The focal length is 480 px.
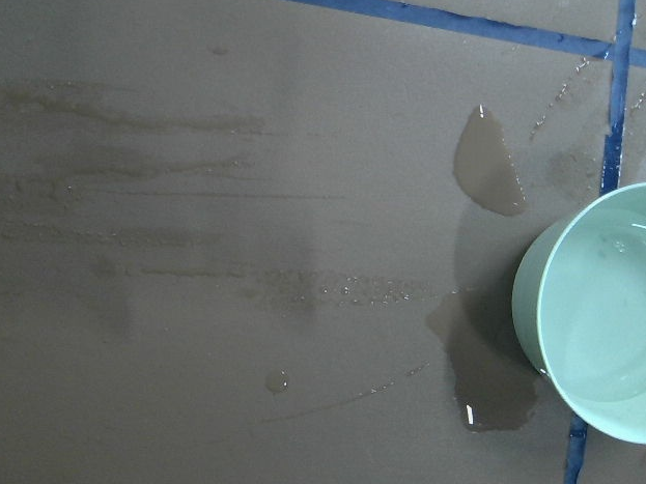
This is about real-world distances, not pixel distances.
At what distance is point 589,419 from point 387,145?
16.6 centimetres

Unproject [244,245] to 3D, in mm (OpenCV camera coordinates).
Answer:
(-40, 2, 243)

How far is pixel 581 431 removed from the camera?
0.265 metres

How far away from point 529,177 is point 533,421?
0.133 metres

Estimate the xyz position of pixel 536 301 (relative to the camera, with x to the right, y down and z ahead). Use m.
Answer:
(0.097, 0.027, 0.220)

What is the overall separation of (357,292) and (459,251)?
6.0 cm

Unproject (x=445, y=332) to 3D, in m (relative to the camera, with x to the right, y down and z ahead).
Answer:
(0.065, 0.048, 0.256)

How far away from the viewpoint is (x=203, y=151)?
24.1 cm

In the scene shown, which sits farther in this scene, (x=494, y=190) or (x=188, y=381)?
(x=494, y=190)

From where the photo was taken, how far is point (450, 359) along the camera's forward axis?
25.6 centimetres

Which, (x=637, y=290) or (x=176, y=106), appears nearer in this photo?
(x=176, y=106)

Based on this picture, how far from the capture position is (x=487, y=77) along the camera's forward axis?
260 millimetres

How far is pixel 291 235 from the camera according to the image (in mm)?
246

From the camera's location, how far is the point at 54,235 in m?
0.232

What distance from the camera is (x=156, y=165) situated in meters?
0.238

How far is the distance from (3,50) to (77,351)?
5.88 inches

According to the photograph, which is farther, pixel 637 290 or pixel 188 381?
pixel 637 290

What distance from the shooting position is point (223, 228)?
0.795 feet

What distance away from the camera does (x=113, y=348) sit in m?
0.235

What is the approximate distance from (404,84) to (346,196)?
0.067 m

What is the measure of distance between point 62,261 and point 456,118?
0.212 m
